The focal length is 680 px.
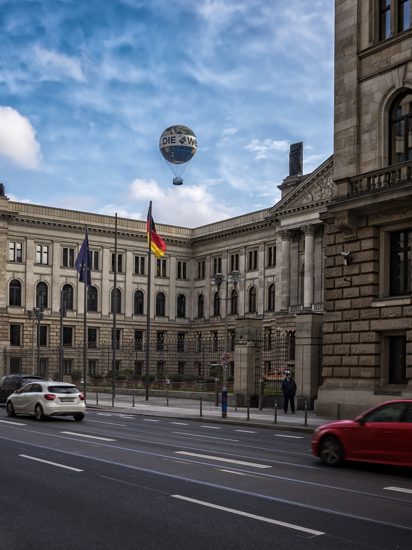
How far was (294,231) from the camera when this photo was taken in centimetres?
6719

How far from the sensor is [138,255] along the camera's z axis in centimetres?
7969

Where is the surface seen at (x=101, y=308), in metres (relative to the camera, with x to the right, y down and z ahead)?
(-11.82, 3.77, 76.44)

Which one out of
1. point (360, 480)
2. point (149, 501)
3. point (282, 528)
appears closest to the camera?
point (282, 528)

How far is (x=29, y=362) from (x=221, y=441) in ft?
179

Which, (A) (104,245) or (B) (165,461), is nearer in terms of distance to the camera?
(B) (165,461)

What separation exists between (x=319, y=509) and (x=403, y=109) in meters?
18.4

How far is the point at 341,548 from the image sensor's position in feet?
23.5

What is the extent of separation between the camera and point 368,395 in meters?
23.1

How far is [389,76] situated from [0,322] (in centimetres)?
5370

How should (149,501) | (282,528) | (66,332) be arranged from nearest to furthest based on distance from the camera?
(282,528)
(149,501)
(66,332)

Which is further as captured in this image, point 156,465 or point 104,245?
point 104,245

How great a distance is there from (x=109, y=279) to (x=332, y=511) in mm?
69315

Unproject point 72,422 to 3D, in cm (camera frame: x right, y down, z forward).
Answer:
(-475, 522, 2409)

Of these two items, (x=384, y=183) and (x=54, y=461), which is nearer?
(x=54, y=461)

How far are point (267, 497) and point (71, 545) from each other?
11.3ft

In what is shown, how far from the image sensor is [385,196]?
22828 mm

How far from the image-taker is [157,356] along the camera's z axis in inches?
2026

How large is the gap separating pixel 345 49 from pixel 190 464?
737 inches

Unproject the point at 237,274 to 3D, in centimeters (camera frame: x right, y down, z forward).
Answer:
(143, -4, 3094)

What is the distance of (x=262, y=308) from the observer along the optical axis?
71.8 m

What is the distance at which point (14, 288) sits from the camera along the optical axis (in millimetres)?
71062

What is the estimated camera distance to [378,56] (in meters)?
24.9
